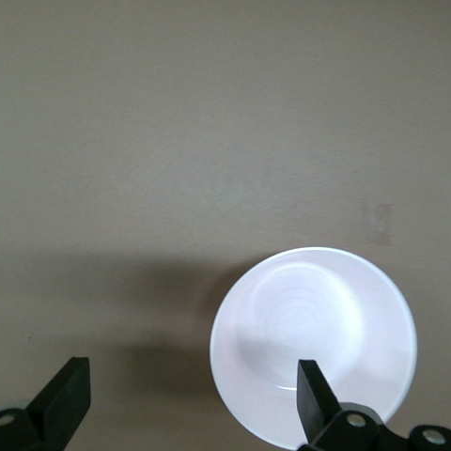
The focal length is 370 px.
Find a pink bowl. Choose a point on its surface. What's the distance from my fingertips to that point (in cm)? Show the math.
Where the fingertips would meet: pixel (194, 367), depth ≈ 16.4 cm
Pink bowl: pixel (313, 324), depth ≈ 25.0 cm
Forward = object depth - fingertip depth = 25.0 - 16.4 = 8.6 cm
Right of the fingertips ≈ 7.6 cm
Down from the fingertips ≈ 0.3 cm
Distance = √(forward² + right² + down²) = √(8.6² + 7.6² + 0.3²) = 11.5 cm
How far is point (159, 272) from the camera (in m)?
0.249
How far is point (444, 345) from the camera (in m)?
0.252
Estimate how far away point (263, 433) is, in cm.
21.5
